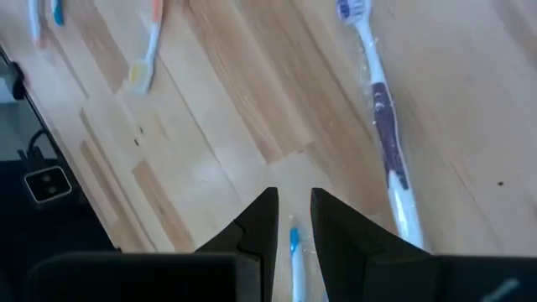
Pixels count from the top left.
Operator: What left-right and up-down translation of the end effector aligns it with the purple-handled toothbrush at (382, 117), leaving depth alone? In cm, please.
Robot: Right by 5cm, up by 2cm.
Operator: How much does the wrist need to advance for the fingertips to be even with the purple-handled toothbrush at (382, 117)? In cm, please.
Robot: 5cm.
